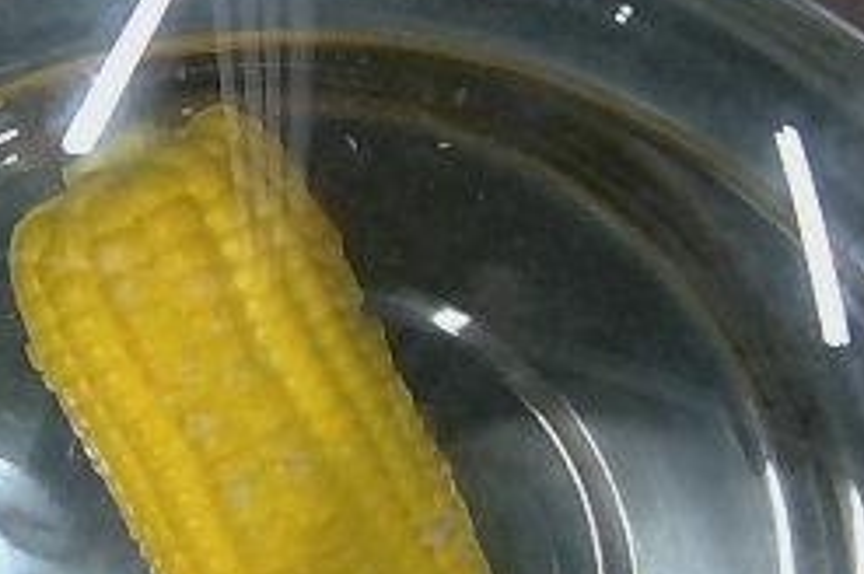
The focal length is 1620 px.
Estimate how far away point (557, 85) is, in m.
0.209
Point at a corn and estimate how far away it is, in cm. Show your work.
Location: (204, 341)
Edge pixels: (131, 525), (406, 395)
Span in pixels = √((406 − 131)² + (525 − 395)²) = 304 px
Physical span ≈ 4.7 cm
Depth = focal length × physical span / span in pixels = 1620 × 4.7 / 304 = 25.0 cm
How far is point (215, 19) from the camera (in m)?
0.208
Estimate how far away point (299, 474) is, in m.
0.238
